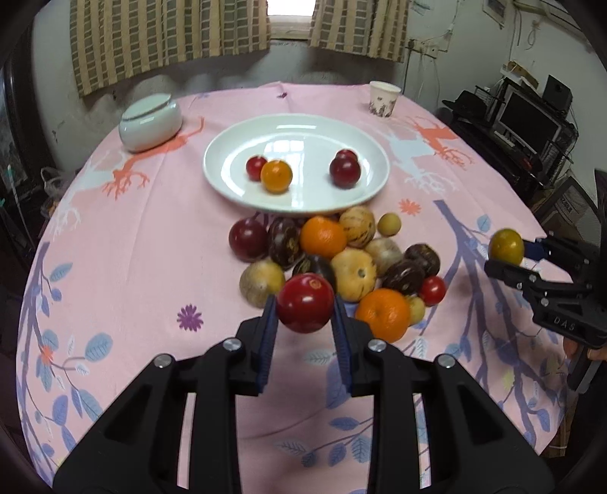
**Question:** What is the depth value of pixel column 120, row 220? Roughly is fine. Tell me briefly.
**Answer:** Approximately 238 millimetres.

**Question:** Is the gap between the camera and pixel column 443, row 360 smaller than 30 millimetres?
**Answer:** No.

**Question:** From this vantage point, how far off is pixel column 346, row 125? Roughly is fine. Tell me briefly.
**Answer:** Roughly 362 millimetres.

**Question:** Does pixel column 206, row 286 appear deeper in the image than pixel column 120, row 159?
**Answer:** No.

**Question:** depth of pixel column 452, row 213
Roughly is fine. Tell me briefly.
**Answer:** It's roughly 294 millimetres from the lens.

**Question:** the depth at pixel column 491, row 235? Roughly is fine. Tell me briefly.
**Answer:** It's about 274 millimetres away.

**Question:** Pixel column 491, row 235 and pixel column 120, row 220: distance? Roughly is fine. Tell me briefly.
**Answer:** Somewhere around 533 millimetres.

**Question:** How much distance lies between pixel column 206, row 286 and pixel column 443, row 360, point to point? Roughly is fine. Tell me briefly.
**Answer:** Looks like 201 millimetres.

